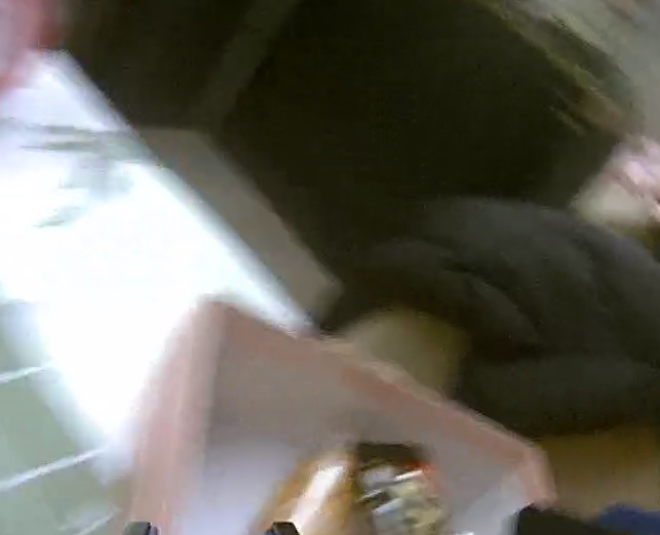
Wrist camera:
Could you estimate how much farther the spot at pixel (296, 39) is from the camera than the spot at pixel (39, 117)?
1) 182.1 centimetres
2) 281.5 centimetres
1) 182.1 centimetres
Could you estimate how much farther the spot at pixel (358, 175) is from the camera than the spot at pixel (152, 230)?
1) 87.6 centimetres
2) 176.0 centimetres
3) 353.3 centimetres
2) 176.0 centimetres
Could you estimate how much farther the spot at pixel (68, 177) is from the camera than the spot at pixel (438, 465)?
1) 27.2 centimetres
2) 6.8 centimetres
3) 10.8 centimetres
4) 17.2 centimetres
2) 6.8 centimetres
